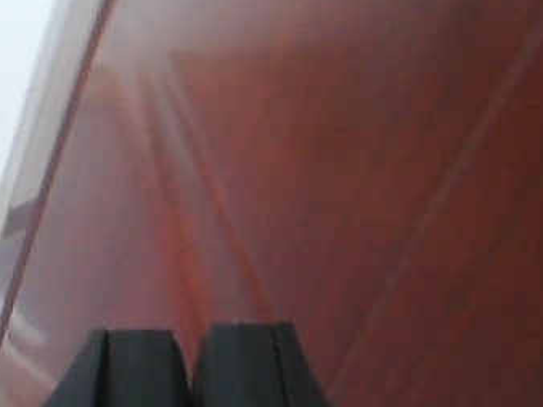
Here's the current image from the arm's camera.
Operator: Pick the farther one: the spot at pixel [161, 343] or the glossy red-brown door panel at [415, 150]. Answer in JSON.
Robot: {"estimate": "glossy red-brown door panel at [415, 150]"}
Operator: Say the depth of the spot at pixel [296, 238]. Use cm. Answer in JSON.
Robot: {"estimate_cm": 23.8}
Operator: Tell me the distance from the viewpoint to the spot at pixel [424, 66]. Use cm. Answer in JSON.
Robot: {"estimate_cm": 20.2}
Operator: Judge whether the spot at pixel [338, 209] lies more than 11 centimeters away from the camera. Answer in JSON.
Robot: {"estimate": true}
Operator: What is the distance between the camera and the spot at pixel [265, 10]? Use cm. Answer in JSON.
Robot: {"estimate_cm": 23.7}
